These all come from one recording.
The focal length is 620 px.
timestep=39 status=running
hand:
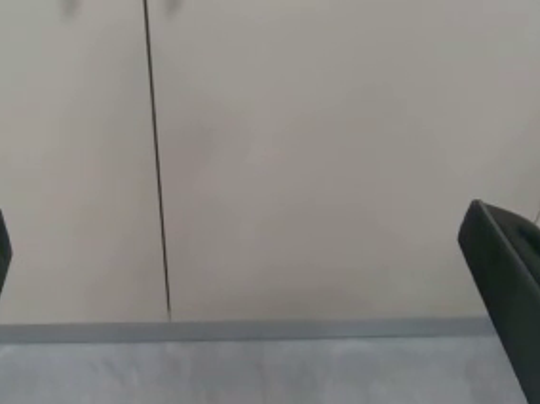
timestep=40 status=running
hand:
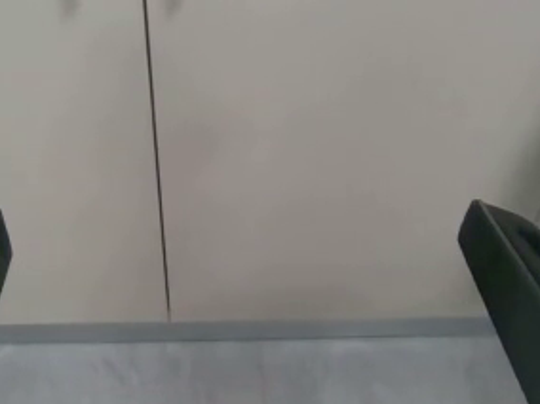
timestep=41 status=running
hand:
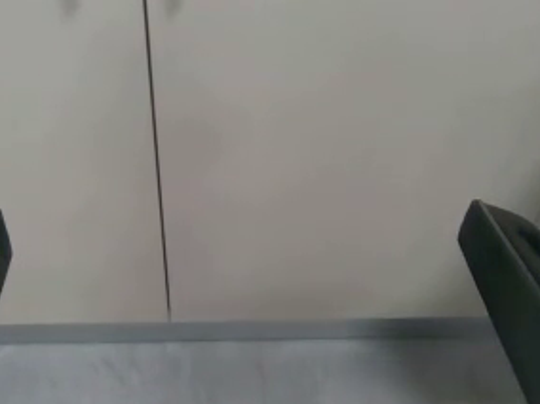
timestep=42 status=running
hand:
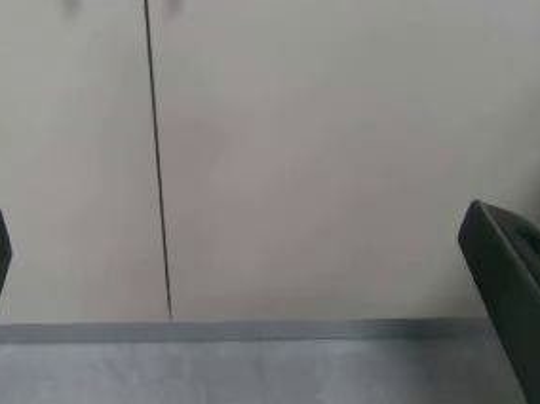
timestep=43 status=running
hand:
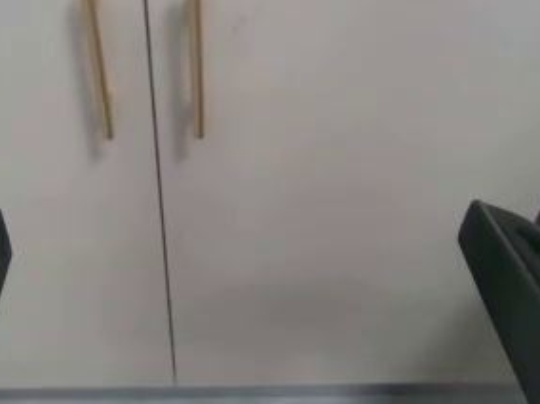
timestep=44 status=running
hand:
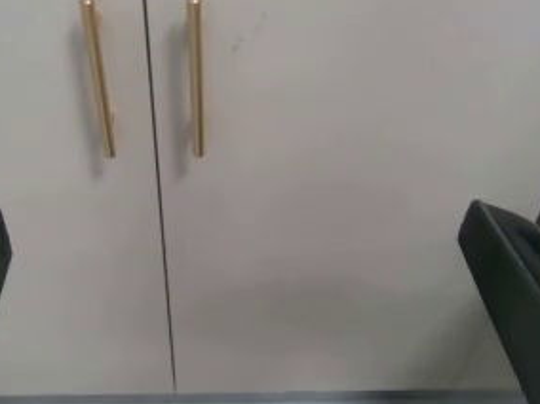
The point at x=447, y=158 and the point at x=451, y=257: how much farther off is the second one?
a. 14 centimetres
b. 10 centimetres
b
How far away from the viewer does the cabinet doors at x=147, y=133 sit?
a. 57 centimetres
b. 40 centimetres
a
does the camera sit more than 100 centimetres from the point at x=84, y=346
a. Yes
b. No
b
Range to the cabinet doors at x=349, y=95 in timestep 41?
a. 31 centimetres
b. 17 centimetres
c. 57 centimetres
c
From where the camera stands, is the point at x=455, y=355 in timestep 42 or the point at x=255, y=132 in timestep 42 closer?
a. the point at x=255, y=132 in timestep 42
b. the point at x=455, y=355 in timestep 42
a
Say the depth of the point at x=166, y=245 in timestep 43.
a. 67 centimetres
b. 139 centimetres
a
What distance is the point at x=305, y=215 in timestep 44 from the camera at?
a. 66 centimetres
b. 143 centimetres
a
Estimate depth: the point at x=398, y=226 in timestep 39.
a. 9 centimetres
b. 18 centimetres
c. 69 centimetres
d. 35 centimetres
c
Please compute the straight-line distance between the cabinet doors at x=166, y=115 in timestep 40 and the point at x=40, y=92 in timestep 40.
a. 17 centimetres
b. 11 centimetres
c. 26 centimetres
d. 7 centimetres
b
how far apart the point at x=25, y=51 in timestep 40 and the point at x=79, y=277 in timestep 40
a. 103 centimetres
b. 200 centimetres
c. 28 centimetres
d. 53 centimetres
c
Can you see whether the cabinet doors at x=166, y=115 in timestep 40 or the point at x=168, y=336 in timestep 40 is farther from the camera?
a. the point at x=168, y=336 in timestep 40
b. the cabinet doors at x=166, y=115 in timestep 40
a
